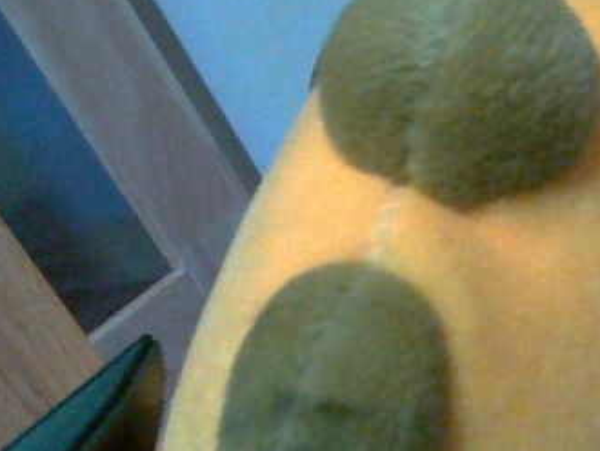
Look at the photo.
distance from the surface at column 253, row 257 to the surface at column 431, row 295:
2.1 cm
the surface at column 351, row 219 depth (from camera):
6.7 cm
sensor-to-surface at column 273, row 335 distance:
6.5 cm
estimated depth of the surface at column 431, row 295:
6.2 cm
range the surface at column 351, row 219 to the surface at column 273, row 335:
1.3 cm
